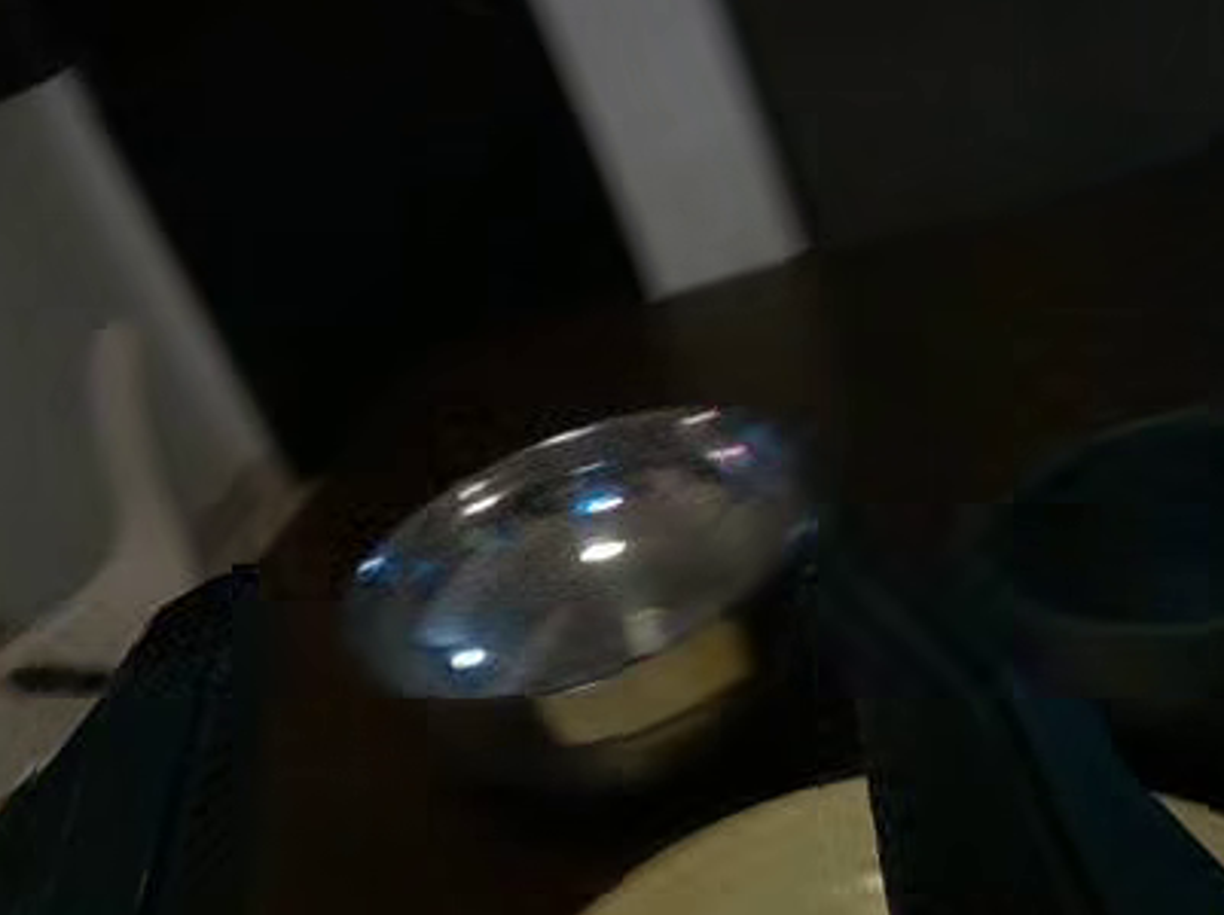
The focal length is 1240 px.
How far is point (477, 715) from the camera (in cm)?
34.0
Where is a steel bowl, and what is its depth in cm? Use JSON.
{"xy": [572, 608], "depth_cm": 40.5}
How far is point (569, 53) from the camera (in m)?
1.105
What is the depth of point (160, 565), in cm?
126.4
